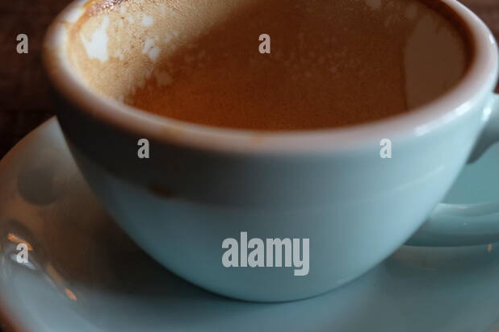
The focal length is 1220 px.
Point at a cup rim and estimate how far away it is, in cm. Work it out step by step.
Position in the image: (272, 139)
Edges: (48, 80), (496, 83)
Size in the image = sqrt((496 - 48)^2 + (83 - 80)^2) = 448 px
Actual size ≈ 9.7 cm
Distance from the camera = focal length * actual size / size in the image = 1220 * 9.7 / 448 = 26.4 cm
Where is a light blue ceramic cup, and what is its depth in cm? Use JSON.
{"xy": [304, 173], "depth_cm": 25.8}
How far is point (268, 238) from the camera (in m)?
0.276
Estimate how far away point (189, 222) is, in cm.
27.6
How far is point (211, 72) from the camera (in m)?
0.350
